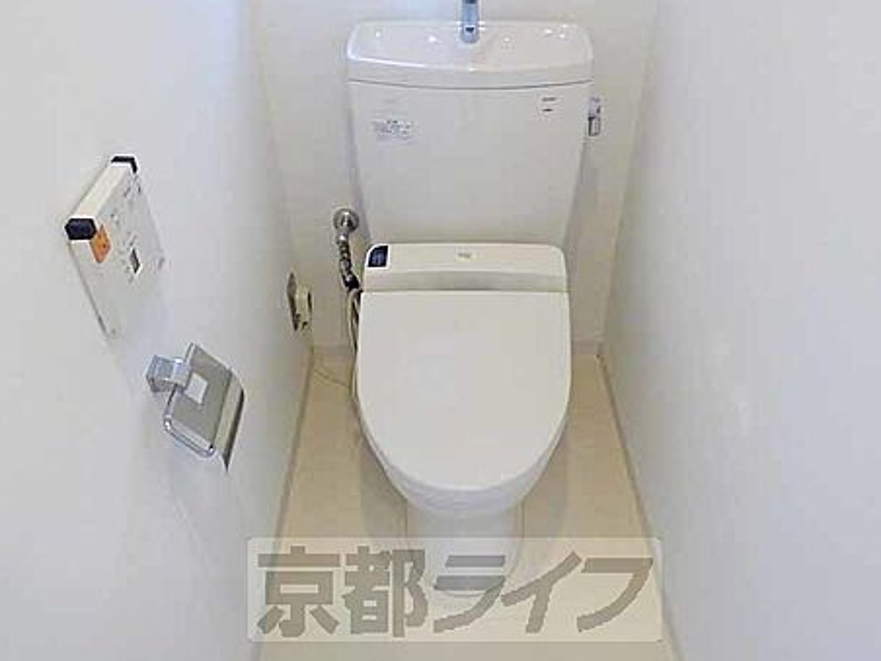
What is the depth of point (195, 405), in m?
0.827
